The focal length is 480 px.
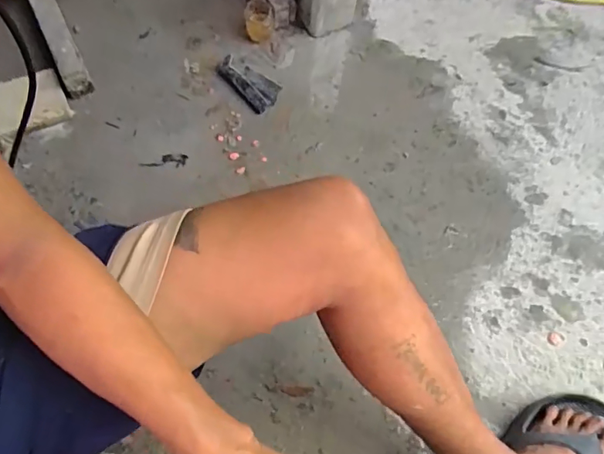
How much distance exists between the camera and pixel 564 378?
0.73 meters

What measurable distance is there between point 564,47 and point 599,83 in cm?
10.6

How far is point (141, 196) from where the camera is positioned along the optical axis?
877 millimetres

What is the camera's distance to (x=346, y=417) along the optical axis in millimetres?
686

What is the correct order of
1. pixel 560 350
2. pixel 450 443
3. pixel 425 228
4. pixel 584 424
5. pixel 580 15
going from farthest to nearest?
pixel 580 15 → pixel 425 228 → pixel 560 350 → pixel 584 424 → pixel 450 443

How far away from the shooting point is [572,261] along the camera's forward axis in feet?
2.77

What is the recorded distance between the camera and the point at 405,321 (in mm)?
479

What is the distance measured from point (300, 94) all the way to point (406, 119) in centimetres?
21.5

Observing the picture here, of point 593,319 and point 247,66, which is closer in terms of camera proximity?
point 593,319

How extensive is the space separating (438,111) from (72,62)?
0.72 metres

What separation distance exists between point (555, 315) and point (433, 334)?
1.299 ft

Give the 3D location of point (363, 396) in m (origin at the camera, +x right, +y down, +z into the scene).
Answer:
(0.094, 0.263, 0.712)

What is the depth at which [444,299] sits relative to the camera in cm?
78.8

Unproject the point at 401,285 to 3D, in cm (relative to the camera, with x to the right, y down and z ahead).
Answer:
(9.6, 5.9, 47.2)

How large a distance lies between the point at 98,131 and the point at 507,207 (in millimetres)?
772

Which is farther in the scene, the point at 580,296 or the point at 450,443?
the point at 580,296

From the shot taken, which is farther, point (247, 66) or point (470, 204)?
point (247, 66)

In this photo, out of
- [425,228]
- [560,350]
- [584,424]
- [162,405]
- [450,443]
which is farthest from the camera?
[425,228]

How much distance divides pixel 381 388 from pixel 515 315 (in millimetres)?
386

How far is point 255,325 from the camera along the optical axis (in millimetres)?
442

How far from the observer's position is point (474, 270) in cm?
82.0

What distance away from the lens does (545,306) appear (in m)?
0.80

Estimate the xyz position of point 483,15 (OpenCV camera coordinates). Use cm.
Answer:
(38.5, -44.0, 113.0)
